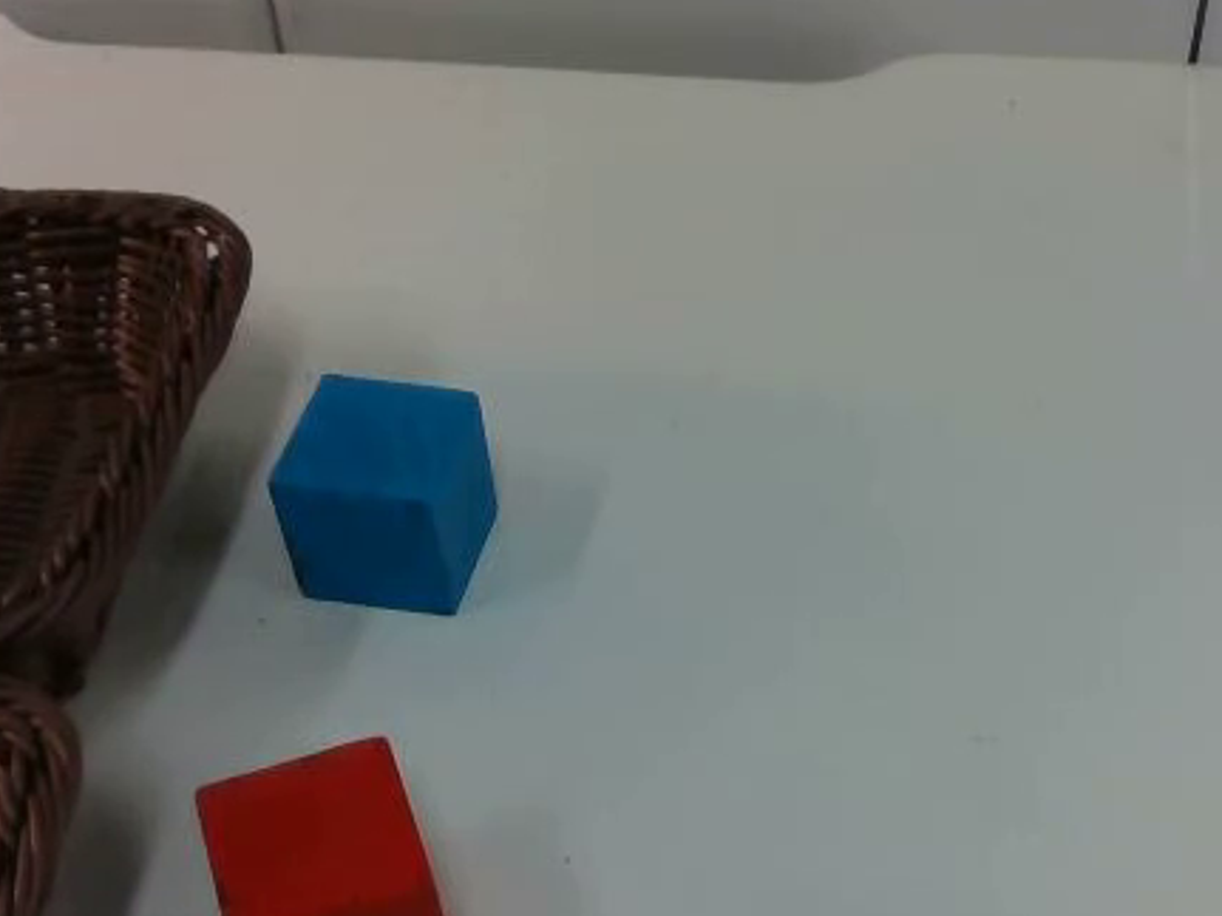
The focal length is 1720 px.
**Question:** How wide is the blue cube where the fingers would close on it?
a) 0.109 m
b) 0.047 m
c) 0.072 m
d) 0.165 m
**Answer:** c

**Question:** What's the distance to the blue cube from the camera position?
a) 0.224 m
b) 0.332 m
c) 0.493 m
**Answer:** c

